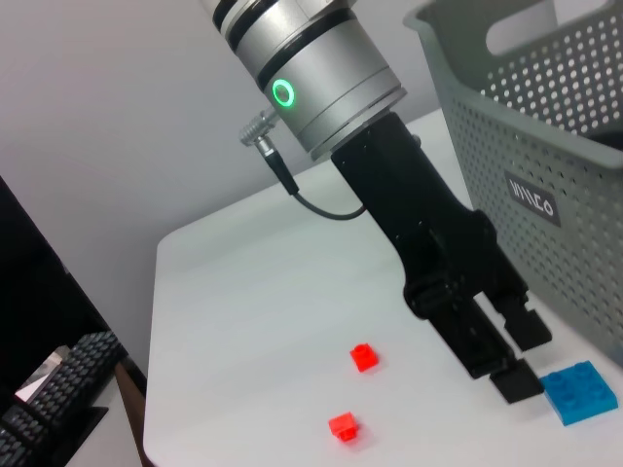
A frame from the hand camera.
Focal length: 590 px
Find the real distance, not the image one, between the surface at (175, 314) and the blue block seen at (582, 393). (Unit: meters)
That's roughly 0.41m.
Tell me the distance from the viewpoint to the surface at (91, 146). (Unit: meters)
Around 0.76m.
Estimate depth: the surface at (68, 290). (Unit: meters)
That's 0.94m.
